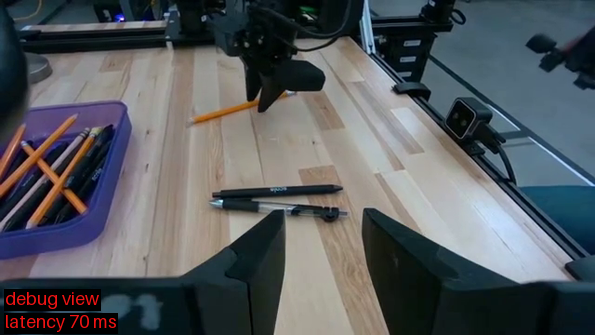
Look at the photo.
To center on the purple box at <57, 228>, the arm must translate left.
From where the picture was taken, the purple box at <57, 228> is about 25.9 cm away.
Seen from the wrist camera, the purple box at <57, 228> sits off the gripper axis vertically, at 8.0 cm down.
